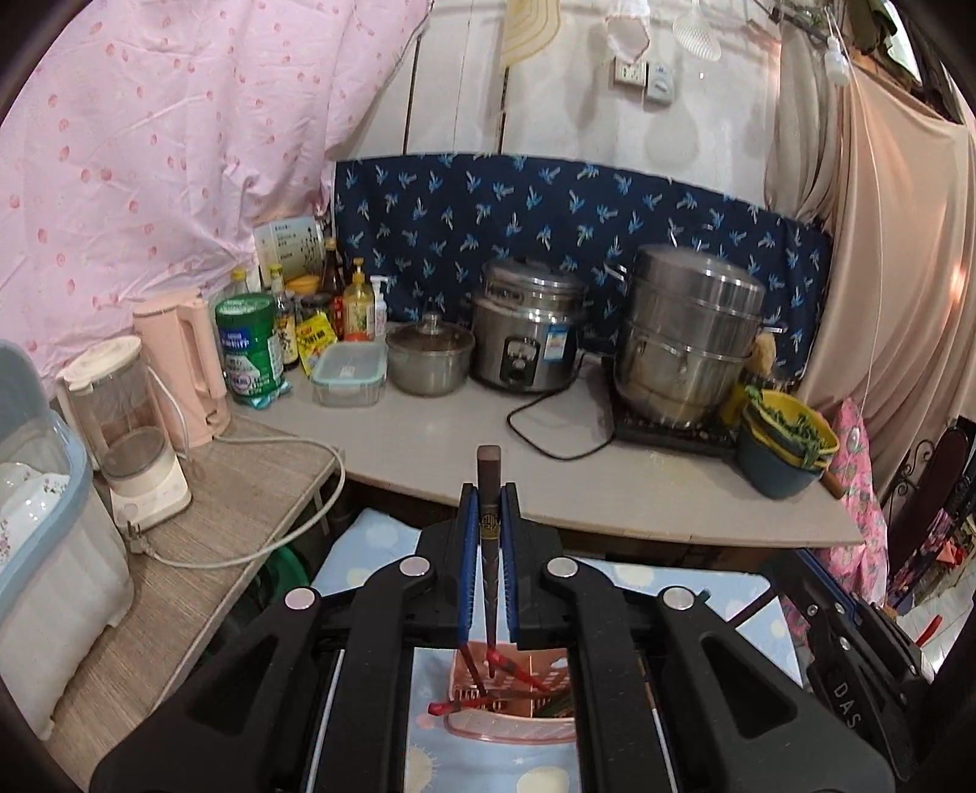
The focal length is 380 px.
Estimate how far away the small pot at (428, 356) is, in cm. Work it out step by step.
Physical size ≈ 17.2 cm
Opposite edges: (430, 312), (430, 396)
Apparent size = 396 - 312 = 84 px
Distance = focal length × physical size / apparent size = 380 × 17.2 / 84 = 77.8 cm
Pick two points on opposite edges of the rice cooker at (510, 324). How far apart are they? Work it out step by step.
Physical size ≈ 22.6 cm
Opposite edges: (473, 320), (580, 332)
Apparent size = √((580 - 473)² + (332 - 320)²) = 108 px
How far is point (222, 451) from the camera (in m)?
0.49
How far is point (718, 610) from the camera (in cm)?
39.5
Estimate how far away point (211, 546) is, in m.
0.34
